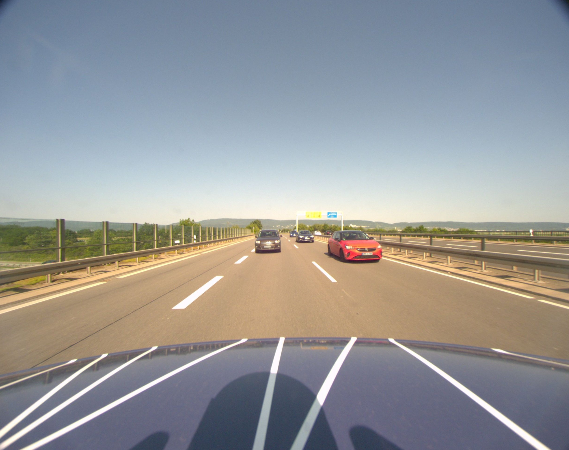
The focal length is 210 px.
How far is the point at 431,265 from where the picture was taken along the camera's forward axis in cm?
857

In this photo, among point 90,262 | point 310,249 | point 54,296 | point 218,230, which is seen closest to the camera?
point 54,296

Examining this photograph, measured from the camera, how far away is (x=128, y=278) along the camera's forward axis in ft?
26.2

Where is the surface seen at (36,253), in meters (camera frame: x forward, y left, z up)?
(7.07, 8.42, -0.96)

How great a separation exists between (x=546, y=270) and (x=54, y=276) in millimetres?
12748

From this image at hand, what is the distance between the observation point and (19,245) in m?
6.60

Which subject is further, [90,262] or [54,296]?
[90,262]

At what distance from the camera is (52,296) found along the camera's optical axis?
5705mm

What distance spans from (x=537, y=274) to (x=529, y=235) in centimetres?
1885

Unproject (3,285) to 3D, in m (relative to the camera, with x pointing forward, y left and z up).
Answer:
(5.05, 6.84, -1.48)

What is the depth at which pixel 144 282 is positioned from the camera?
727 cm

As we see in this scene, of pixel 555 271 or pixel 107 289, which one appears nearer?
pixel 555 271

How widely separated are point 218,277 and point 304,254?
7.53 m

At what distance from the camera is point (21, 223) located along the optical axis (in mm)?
6576

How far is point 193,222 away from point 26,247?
63308 millimetres

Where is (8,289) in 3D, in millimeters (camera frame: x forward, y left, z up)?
(6085, 8095, -1886)

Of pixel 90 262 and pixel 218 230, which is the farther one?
pixel 218 230

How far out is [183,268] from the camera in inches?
396

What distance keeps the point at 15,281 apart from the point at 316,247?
667 inches

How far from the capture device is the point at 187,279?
7.64 m

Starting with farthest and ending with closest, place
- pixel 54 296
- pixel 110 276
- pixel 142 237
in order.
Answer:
pixel 142 237
pixel 110 276
pixel 54 296

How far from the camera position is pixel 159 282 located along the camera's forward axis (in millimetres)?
7354

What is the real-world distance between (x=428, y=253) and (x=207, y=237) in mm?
20779
